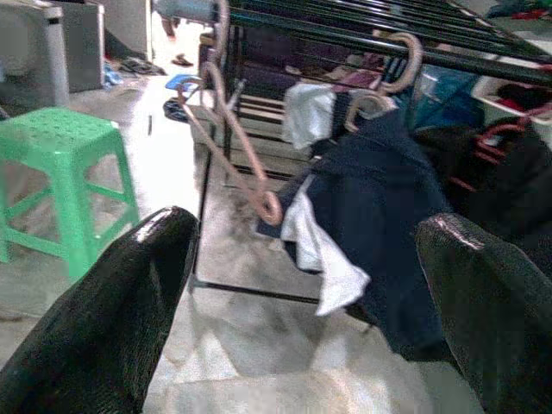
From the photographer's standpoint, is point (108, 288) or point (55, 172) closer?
point (108, 288)

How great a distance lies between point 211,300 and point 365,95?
77.9 cm

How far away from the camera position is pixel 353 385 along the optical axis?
875mm

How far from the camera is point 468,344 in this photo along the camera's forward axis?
3.12 inches

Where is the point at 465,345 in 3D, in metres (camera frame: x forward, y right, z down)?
(0.081, 0.043, 0.032)

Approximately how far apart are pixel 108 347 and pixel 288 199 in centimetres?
38.2

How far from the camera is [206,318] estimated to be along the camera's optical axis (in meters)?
0.966

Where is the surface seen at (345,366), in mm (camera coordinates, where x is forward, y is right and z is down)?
(916, 176, 423)

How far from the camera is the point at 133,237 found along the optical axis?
7.5 centimetres

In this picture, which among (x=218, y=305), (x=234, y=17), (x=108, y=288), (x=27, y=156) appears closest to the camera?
(x=108, y=288)

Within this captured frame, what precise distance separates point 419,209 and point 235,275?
821 millimetres

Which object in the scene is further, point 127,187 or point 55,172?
point 127,187

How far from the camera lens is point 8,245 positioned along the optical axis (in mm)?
986

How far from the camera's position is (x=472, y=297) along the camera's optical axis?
7.6 centimetres

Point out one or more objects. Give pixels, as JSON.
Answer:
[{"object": "black rack", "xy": [345, 35]}]

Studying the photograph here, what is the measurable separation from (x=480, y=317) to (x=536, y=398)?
0.051 feet

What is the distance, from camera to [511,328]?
66mm

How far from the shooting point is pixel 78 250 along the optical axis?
92.4 centimetres
